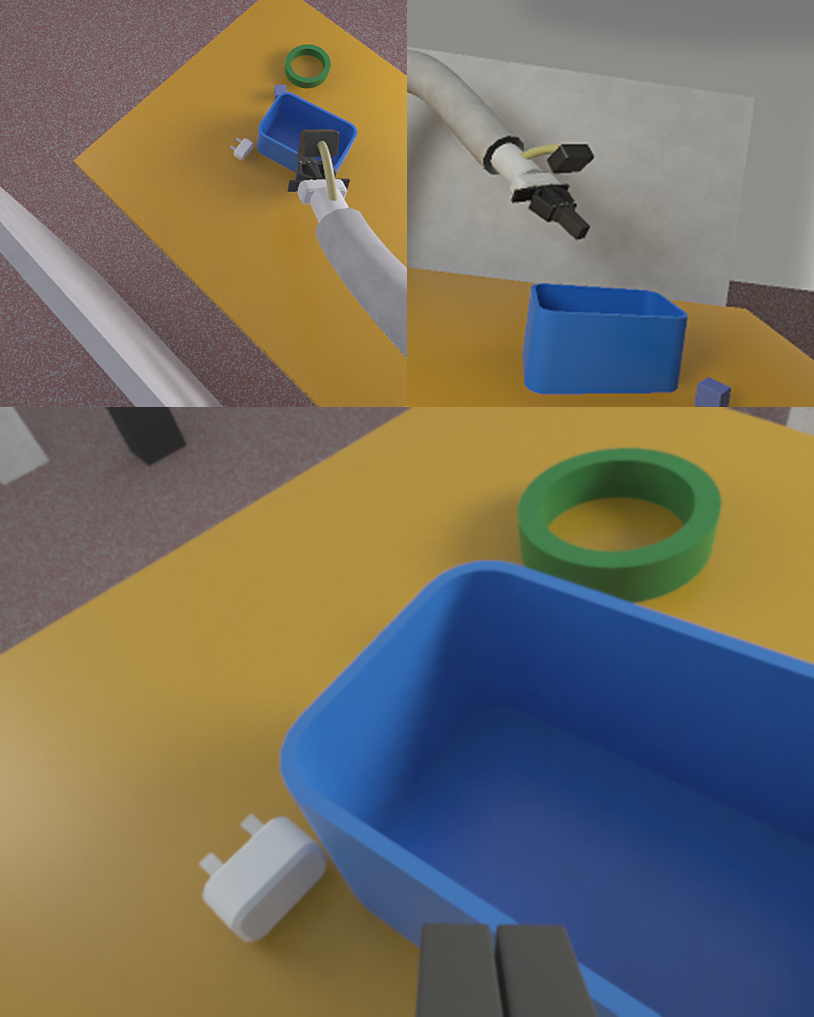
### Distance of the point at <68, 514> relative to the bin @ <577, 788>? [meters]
2.023m.

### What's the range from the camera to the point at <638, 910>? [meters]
0.235m.

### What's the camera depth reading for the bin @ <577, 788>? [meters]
0.269m.

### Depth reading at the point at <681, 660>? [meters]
0.213m.

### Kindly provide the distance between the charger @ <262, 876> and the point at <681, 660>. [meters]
0.165m.

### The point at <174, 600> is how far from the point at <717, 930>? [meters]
0.334m.

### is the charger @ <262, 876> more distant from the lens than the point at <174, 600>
No.

